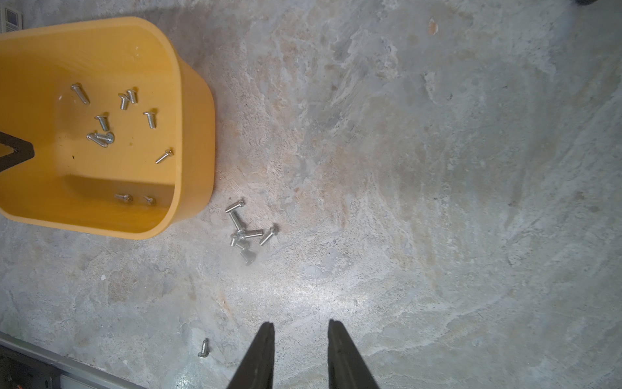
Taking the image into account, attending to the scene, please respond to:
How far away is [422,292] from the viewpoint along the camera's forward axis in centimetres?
20.4

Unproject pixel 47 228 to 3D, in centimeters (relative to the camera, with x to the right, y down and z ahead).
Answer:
(-38.2, 4.5, 29.8)

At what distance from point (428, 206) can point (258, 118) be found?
0.180 meters

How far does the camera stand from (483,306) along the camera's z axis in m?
0.195

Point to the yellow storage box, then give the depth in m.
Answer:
(196,133), 0.194 m

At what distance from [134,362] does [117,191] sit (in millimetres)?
217

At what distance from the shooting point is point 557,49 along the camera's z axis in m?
0.179

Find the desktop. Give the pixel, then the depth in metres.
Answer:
[438, 201], 0.199 metres

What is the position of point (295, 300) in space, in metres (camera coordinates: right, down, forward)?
(-0.017, 0.105, 0.228)

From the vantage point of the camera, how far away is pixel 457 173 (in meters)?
0.195

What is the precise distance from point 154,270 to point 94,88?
218 mm

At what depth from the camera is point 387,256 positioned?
0.209 metres

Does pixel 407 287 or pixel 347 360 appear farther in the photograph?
pixel 407 287

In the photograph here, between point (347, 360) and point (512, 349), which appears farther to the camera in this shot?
point (512, 349)

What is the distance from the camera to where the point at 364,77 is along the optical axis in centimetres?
20.5

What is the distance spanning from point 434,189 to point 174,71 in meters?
0.230

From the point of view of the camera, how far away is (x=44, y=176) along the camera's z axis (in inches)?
10.37

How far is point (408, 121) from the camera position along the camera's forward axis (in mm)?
200

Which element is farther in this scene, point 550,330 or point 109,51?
point 109,51
